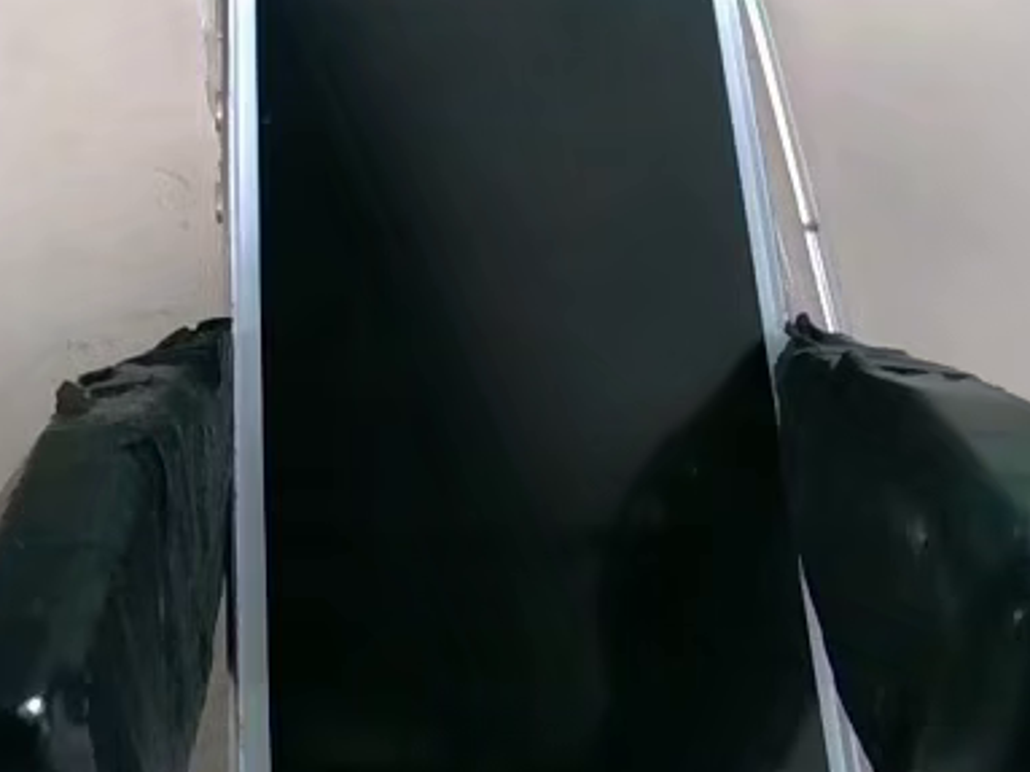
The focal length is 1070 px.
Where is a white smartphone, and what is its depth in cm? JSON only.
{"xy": [539, 714], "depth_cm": 8.9}
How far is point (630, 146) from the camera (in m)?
0.11
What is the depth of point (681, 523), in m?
0.10
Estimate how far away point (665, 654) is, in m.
0.09
